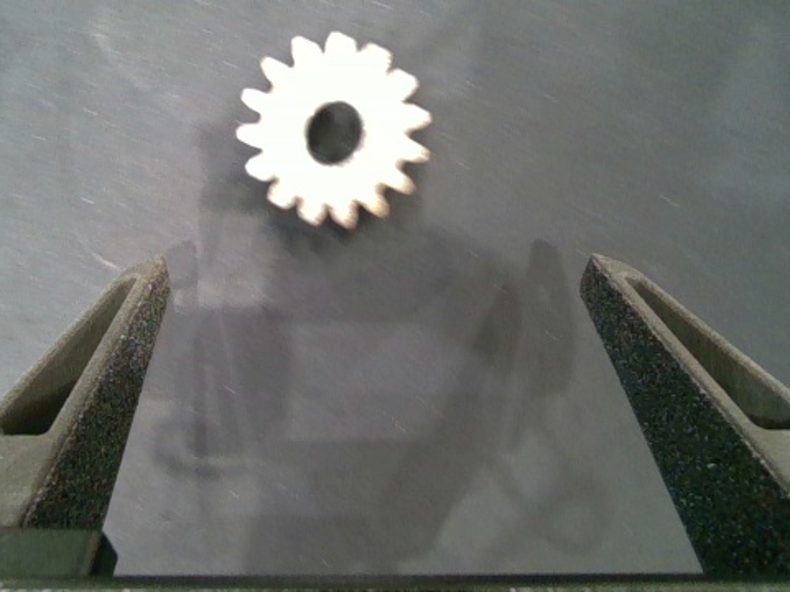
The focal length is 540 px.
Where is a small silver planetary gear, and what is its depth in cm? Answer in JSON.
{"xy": [339, 120], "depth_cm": 14.4}
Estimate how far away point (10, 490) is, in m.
0.067
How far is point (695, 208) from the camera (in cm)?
15.0
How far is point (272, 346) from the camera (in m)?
0.162
